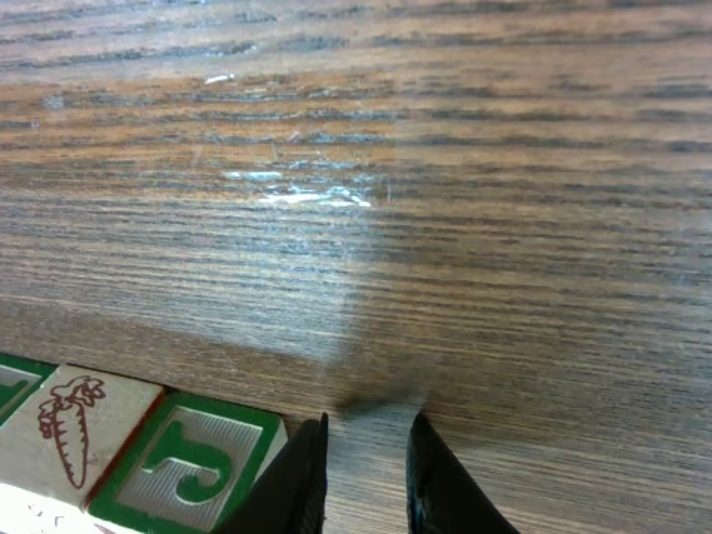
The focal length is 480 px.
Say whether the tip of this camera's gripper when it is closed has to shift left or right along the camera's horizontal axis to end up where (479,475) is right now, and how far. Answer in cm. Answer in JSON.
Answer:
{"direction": "right", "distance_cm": 2.3}

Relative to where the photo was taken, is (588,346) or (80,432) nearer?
(588,346)

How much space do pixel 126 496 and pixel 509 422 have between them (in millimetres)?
74

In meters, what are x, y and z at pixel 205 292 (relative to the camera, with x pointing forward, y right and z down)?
(0.087, -0.027, 0.005)

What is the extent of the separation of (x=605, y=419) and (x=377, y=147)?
0.06m

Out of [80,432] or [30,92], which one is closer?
[30,92]

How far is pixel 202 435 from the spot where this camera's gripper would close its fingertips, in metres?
0.04

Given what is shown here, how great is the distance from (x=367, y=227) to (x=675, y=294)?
41 millimetres

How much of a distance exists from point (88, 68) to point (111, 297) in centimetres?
4.7

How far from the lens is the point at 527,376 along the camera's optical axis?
0.253 ft

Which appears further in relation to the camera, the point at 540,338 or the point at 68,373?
the point at 68,373

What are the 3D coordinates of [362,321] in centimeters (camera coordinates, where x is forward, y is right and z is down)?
(8.0, 0.1, 0.9)

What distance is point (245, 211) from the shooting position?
7.3 cm

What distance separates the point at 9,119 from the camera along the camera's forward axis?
0.08 metres

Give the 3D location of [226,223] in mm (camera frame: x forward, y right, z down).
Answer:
(76, -20, -7)

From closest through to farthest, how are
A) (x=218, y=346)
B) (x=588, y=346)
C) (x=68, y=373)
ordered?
1. (x=588, y=346)
2. (x=218, y=346)
3. (x=68, y=373)

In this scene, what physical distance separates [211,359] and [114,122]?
0.05 metres

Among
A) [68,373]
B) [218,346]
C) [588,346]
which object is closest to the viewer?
[588,346]

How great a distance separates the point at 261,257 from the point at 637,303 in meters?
0.06

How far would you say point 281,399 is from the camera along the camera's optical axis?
10.2 centimetres

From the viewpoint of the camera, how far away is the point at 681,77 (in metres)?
0.05

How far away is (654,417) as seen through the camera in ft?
0.24

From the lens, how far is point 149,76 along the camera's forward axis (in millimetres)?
64

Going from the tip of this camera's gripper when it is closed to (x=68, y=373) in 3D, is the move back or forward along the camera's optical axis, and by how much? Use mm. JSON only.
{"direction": "forward", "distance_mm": 22}

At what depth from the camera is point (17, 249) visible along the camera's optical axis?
0.10 meters

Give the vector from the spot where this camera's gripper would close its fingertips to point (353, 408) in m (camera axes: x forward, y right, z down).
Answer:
(0.002, -0.003, -0.006)

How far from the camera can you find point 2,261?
10.0 cm
